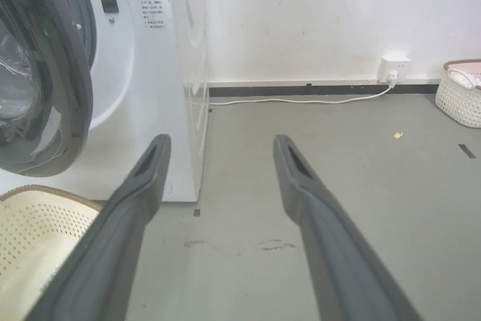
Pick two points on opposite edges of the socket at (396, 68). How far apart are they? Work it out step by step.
Physical size ≈ 11.3 cm
Edge pixels: (378, 68), (410, 69)
Size in pixels = √((410 − 378)² + (69 − 68)²) = 32 px
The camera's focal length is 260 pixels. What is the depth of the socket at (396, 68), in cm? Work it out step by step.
Depth = focal length × physical size ÷ size in pixels = 260 × 11.3 ÷ 32 = 91.8 cm
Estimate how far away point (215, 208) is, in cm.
67.0
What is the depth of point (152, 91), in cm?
45.2
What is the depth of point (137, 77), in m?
0.438
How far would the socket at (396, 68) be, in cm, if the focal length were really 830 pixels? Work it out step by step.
Depth = focal length × physical size ÷ size in pixels = 830 × 11.3 ÷ 32 = 293.1 cm
